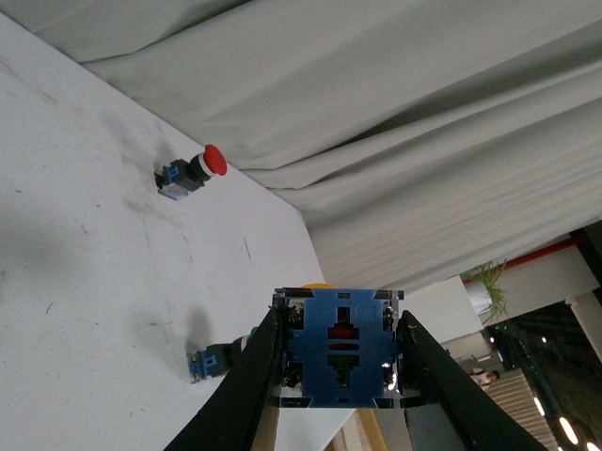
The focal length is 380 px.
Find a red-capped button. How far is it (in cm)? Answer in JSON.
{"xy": [213, 159], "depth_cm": 41.5}
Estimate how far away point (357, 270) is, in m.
1.284
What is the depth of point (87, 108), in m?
0.368
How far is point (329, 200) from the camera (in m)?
0.885
